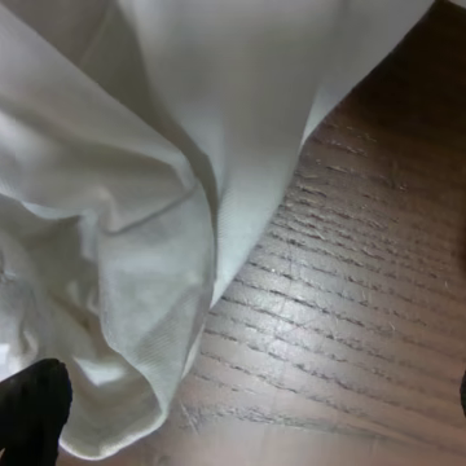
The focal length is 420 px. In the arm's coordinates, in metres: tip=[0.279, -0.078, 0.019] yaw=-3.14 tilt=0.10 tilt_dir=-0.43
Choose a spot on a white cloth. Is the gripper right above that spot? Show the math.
White cloth: pixel (80, 174)
Where the gripper would land: (274, 301)
Gap right in the image: about -0.037 m
Gap up in the image: about 0.046 m
Image right, in the arm's axes = (cos(yaw), sin(yaw)) = (cos(-3.14), sin(-3.14)) = (-1.000, -0.002)
Image up, in the arm's axes = (-sin(yaw), cos(yaw)) = (0.002, -1.000)
Move = gap right * image right + gap up * image up = -0.037 * (-1.000, -0.002) + 0.046 * (0.002, -1.000) = (0.037, -0.046) m
Target = tip + move = (0.279, -0.078) + (0.037, -0.046) = (0.316, -0.124) m
Distance to move = sqrt(0.037^2 + (-0.046)^2) = 0.059 m
Lined up (within 0.02 m)? 0.059 >= 0.02, so no
